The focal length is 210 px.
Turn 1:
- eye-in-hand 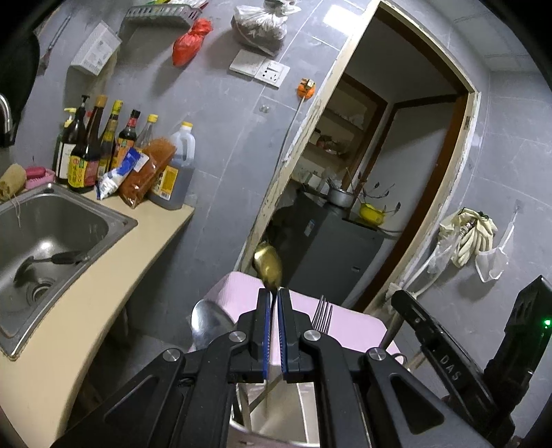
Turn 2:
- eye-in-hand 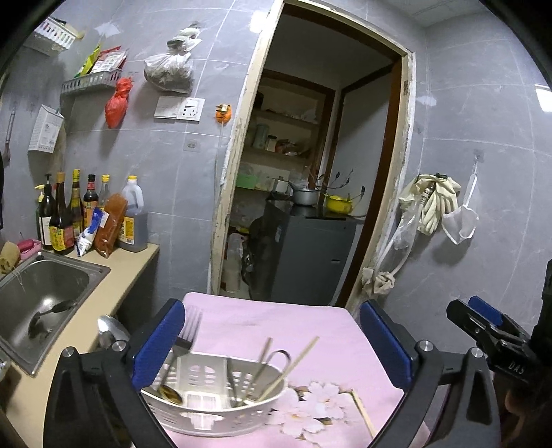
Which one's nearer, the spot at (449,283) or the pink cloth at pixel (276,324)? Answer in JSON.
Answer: {"result": "pink cloth at pixel (276,324)"}
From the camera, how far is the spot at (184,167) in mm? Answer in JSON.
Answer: {"result_mm": 648}
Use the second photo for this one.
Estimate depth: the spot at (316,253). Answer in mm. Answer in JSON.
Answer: {"result_mm": 1281}
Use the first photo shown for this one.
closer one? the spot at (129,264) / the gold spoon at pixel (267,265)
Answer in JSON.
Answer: {"result": "gold spoon at pixel (267,265)"}
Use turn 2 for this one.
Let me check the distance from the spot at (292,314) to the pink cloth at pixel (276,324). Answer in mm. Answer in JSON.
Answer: {"result_mm": 69}
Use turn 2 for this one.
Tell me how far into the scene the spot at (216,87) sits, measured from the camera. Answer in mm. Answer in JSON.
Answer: {"result_mm": 569}
